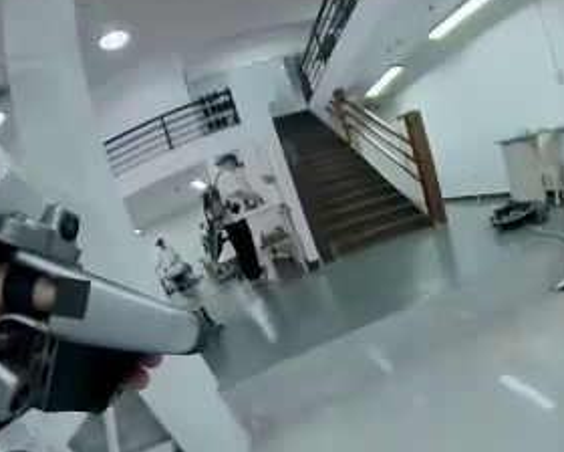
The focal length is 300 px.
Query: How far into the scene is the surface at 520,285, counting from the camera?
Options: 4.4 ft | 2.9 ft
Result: 4.4 ft
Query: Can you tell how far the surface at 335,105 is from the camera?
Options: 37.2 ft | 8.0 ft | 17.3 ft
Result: 17.3 ft
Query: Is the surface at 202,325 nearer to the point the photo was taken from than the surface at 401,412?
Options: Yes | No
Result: Yes
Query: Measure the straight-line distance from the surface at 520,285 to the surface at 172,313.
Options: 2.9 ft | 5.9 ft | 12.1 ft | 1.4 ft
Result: 5.9 ft
